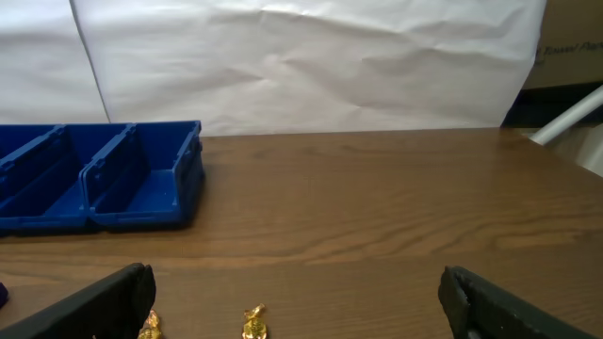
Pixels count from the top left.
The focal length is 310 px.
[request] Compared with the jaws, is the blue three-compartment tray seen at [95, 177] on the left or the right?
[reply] left
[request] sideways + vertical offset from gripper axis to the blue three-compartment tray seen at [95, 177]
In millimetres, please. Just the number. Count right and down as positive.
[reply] -231, 92
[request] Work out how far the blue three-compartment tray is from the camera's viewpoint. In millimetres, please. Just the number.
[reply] 340
